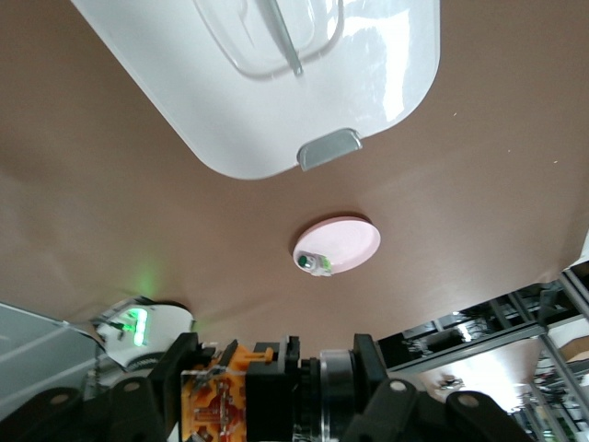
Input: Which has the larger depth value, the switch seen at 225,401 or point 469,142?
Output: point 469,142
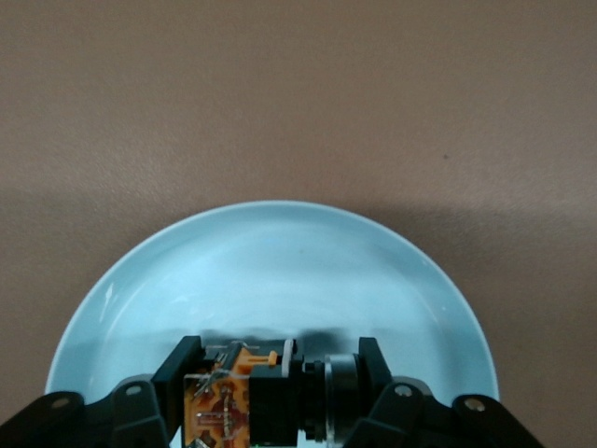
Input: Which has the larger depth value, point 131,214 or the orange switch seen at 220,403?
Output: point 131,214
